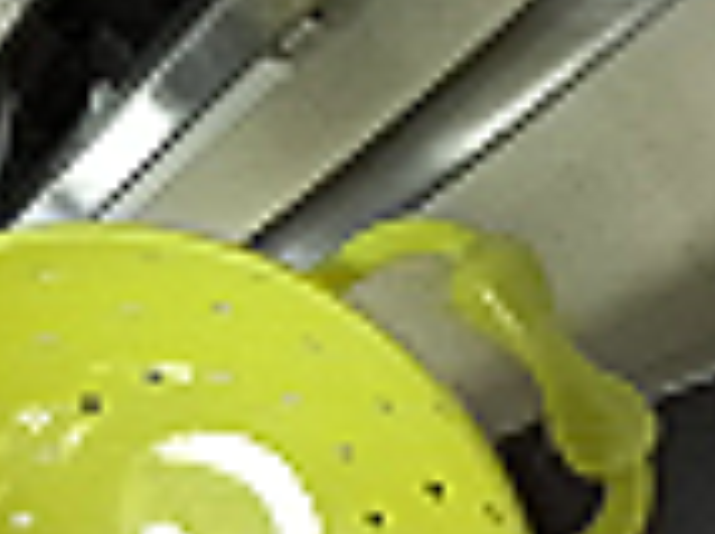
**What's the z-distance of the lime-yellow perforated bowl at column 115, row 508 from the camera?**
6.6 in

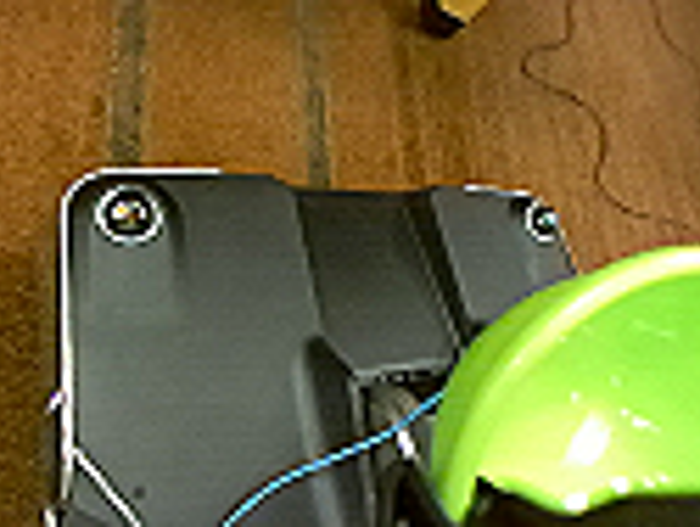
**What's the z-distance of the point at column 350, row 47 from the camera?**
40.4 in

